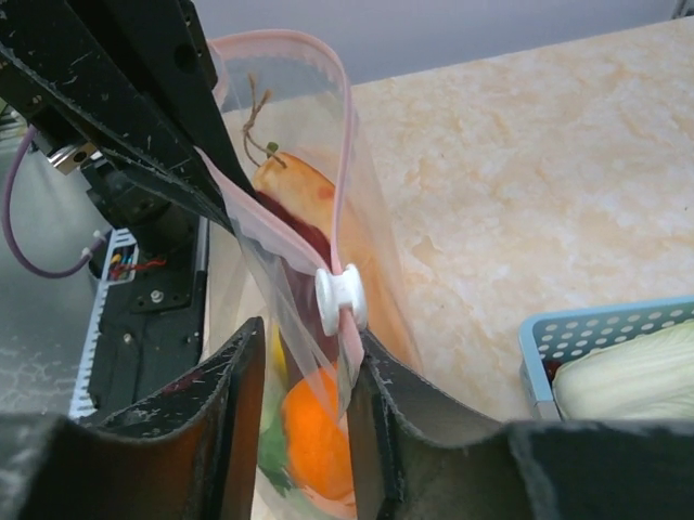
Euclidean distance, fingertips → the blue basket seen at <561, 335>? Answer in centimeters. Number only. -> 28.7
